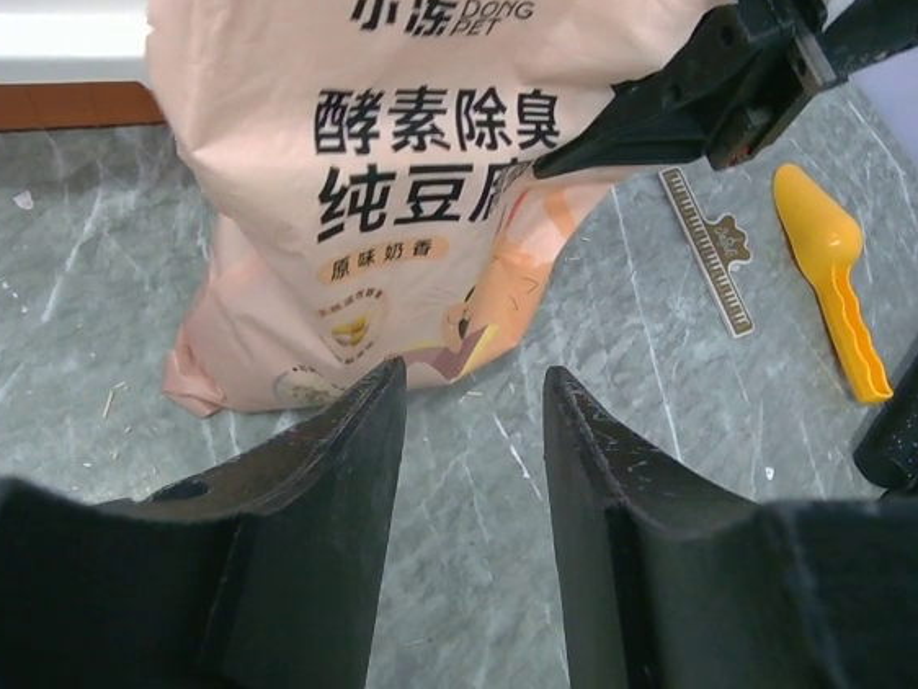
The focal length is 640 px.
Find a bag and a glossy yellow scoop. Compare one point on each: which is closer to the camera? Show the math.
Bag: pixel (368, 69), depth ~ 18.5 cm
Glossy yellow scoop: pixel (825, 239), depth ~ 53.9 cm
Compare the depths: 18.5 < 53.9
Answer: bag
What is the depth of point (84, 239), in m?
0.339
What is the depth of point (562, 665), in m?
0.359
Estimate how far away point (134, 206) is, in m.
0.355
